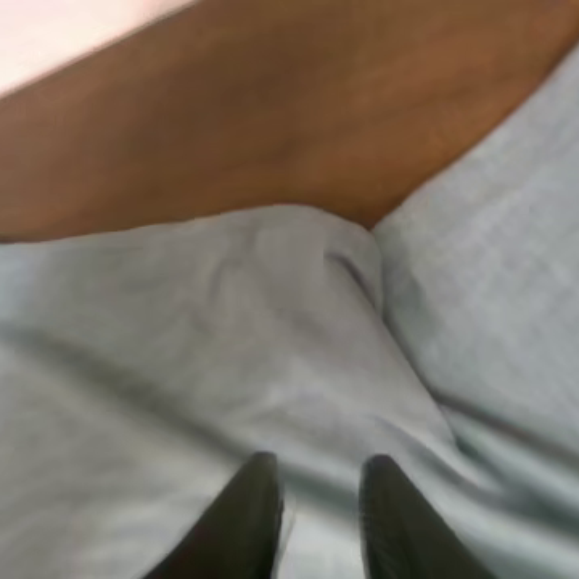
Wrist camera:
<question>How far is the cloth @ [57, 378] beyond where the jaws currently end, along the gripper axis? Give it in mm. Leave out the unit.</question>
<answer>157</answer>
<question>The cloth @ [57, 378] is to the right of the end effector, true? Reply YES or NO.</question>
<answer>NO</answer>
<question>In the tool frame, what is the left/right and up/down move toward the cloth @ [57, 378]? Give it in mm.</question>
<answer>140 left; 87 down</answer>
